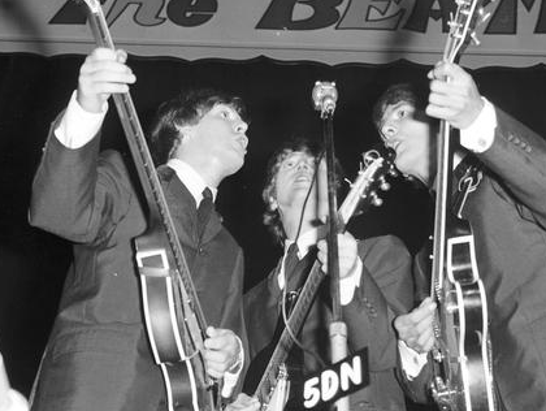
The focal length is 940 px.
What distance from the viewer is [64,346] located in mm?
2174

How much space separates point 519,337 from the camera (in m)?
2.06

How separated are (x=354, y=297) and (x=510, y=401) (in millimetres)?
585

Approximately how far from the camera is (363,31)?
487 centimetres

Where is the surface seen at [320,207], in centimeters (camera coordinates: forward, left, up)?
(298, -15, -1)

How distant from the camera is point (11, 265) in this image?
14.1ft

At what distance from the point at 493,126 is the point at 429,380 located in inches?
30.0

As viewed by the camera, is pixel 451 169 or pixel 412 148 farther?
pixel 412 148

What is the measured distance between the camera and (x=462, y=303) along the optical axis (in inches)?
85.4

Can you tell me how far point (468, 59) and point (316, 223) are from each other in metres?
2.20

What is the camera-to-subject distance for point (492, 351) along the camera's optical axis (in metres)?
2.17

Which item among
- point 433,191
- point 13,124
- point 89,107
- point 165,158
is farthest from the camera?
point 13,124

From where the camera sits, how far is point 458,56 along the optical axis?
2.16 meters

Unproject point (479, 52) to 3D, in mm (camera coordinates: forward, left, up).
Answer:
(4787, -1050, 778)

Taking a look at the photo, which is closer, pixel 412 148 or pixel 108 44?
pixel 108 44

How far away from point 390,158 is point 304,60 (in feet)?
7.58

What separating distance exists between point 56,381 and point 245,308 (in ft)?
3.21

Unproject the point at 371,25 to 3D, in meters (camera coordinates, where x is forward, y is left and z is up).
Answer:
(4.89, -0.51, 0.93)

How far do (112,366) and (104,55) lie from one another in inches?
27.3

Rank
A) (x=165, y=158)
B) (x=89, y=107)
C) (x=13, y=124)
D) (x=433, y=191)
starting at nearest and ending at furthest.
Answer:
(x=89, y=107) → (x=433, y=191) → (x=165, y=158) → (x=13, y=124)

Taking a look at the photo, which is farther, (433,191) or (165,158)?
(165,158)

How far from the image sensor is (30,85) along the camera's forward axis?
481 cm

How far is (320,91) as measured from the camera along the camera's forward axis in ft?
7.01
